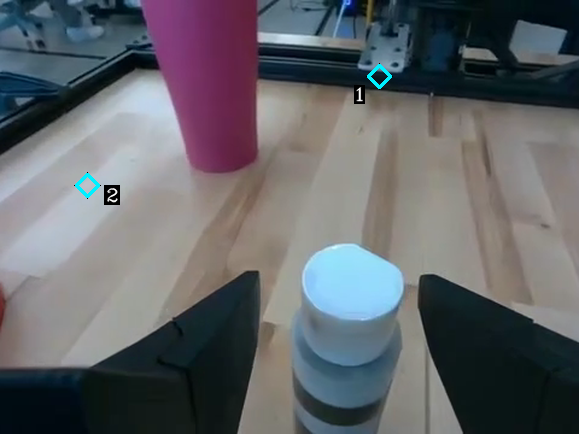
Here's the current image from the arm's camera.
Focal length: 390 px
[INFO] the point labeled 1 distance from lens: 42.5 cm.
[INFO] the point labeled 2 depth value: 30.6 cm.
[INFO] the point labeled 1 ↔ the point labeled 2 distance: 30.9 cm.
